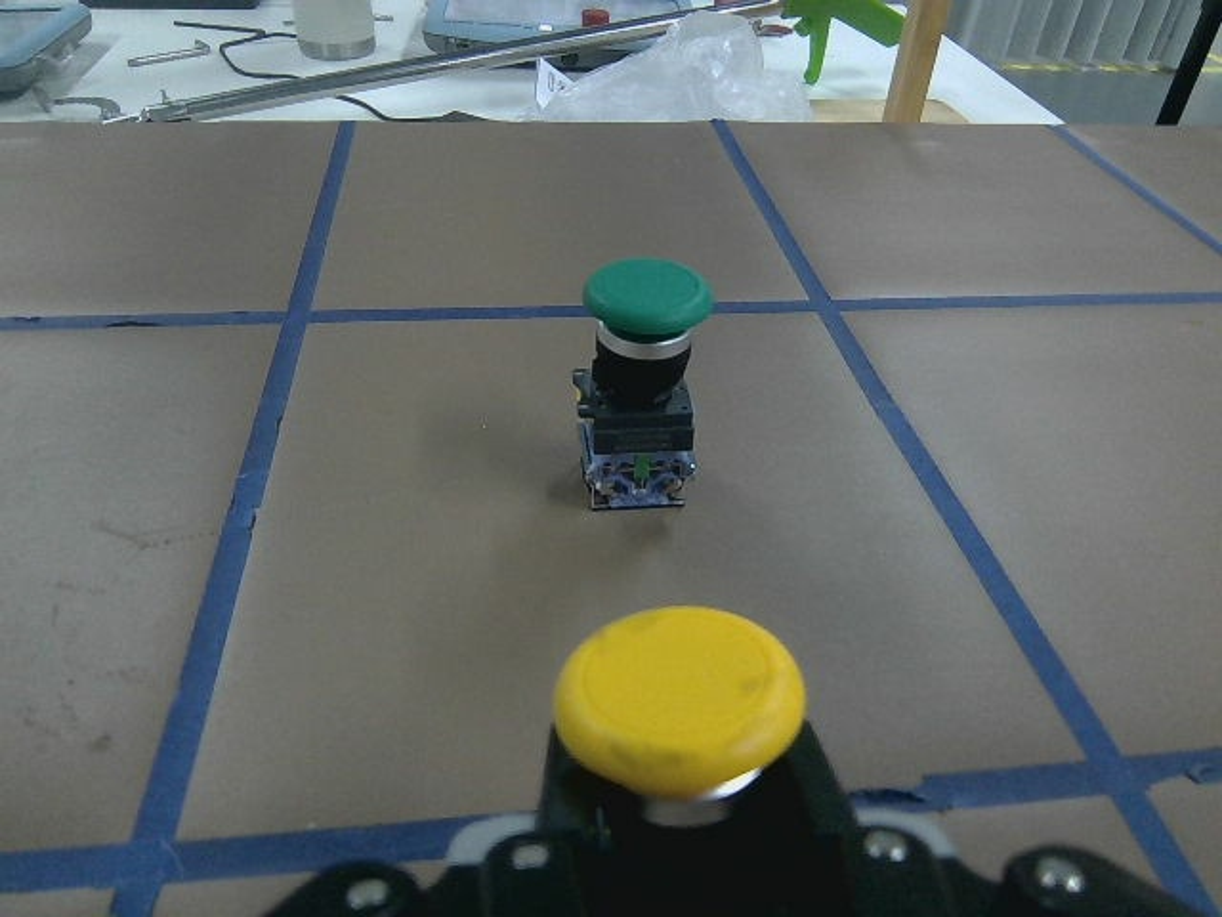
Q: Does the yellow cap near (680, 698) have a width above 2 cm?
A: yes
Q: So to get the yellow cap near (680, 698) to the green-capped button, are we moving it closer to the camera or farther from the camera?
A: farther
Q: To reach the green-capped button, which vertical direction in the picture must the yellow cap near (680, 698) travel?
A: up
